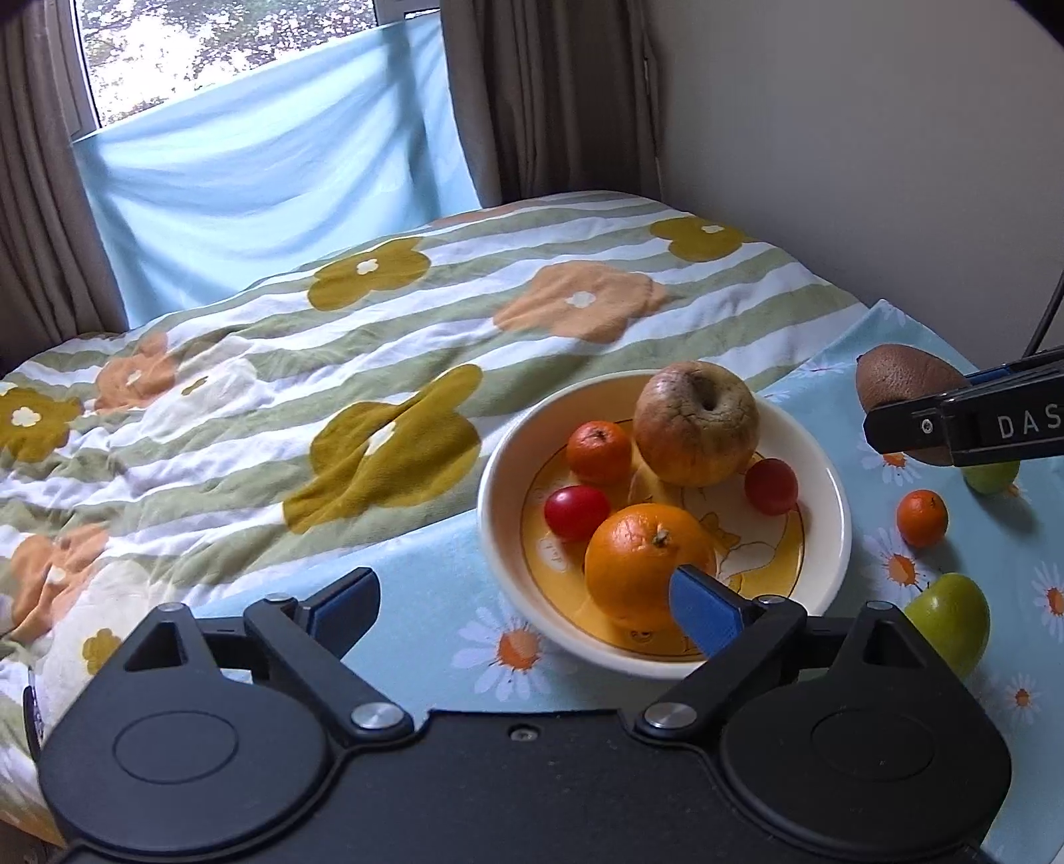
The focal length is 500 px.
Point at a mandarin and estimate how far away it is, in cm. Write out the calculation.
Position in the image: (599, 452)
Edges: (565, 454), (631, 454)
Apparent span = 631 − 565 = 66 px
Actual span ≈ 3.7 cm
Distance = focal length × actual span / apparent span = 500 × 3.7 / 66 = 28.0 cm
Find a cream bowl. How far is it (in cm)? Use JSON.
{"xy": [835, 526], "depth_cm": 22.2}
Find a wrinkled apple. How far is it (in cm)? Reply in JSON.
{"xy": [695, 426], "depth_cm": 23.8}
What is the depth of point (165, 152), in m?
0.883
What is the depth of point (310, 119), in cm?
102.8
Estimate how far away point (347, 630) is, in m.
0.123
